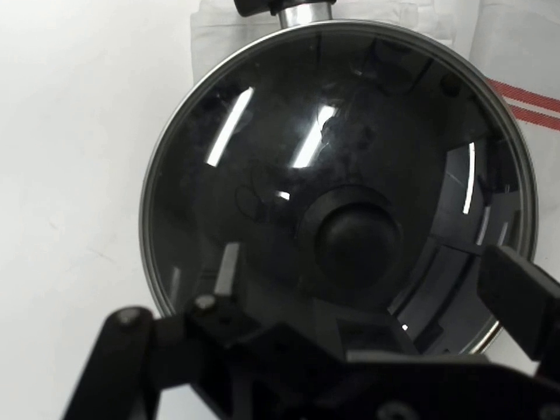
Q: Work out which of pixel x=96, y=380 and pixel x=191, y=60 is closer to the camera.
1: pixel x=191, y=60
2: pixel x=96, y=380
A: 2
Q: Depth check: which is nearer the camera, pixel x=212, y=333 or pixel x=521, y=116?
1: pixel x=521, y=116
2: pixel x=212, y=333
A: 2
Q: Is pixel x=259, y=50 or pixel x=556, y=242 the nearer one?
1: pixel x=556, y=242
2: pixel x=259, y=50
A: 2
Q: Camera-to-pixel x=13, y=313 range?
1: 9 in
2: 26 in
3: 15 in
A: 3
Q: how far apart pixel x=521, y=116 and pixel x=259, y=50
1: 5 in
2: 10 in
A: 2
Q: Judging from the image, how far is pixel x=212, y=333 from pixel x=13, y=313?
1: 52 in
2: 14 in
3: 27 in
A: 2
